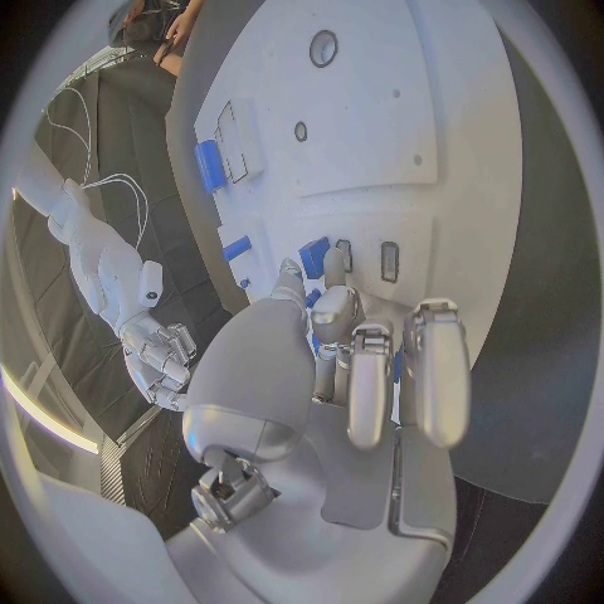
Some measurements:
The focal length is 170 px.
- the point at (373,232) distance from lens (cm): 10.6
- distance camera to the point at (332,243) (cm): 13.5
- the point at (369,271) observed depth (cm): 12.2
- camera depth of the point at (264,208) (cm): 18.1
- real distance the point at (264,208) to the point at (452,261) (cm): 18.2
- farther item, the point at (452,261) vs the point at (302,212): point at (302,212)
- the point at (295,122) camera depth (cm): 10.1
